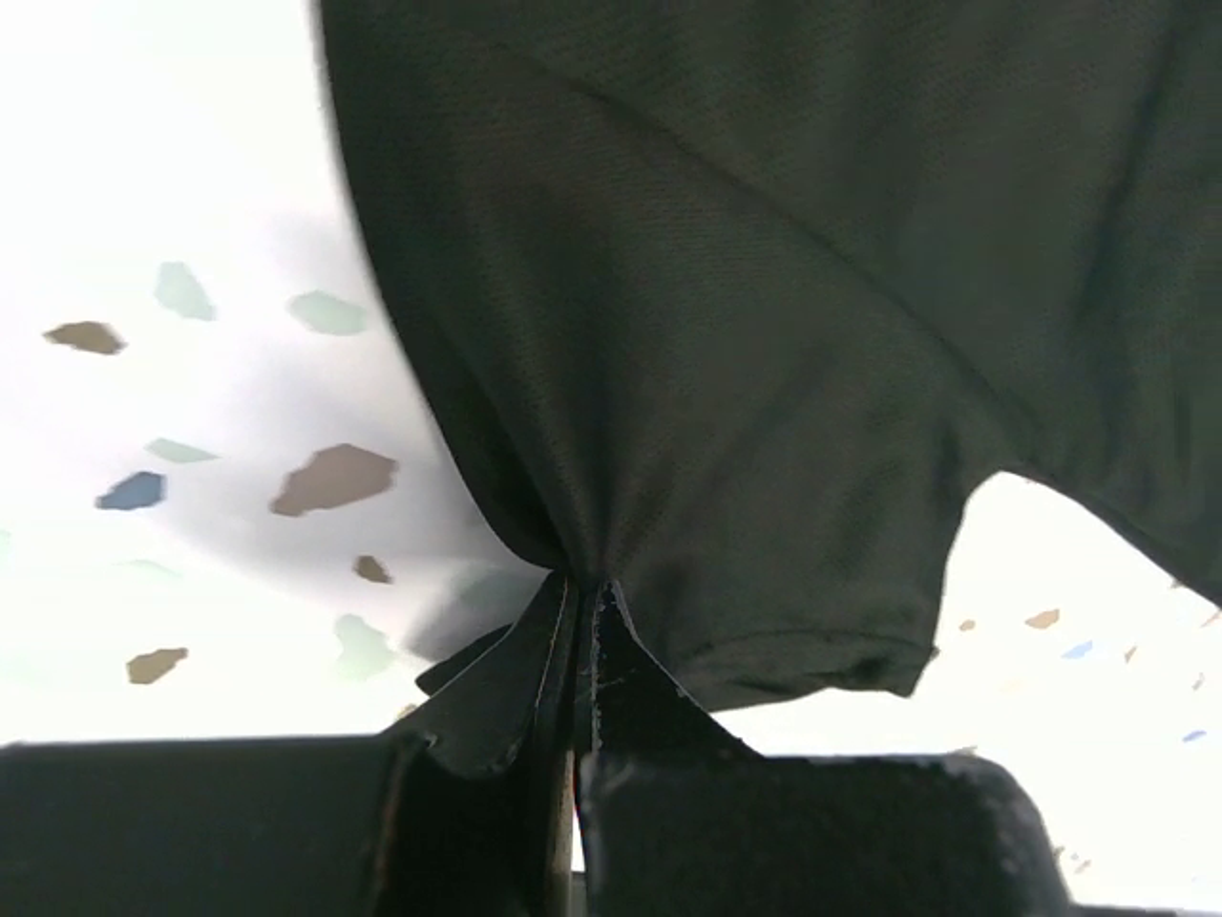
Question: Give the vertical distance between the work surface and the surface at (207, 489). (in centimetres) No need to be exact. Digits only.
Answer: 0

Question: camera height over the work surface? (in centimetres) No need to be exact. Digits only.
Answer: 12

